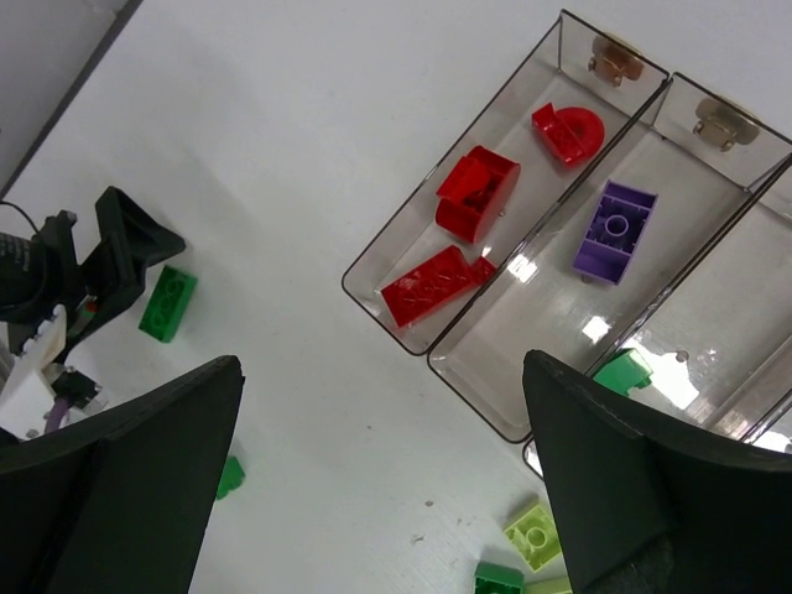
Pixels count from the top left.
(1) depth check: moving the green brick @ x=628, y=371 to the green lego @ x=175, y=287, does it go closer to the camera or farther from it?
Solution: Farther
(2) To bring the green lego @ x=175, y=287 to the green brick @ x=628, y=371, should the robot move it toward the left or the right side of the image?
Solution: Right
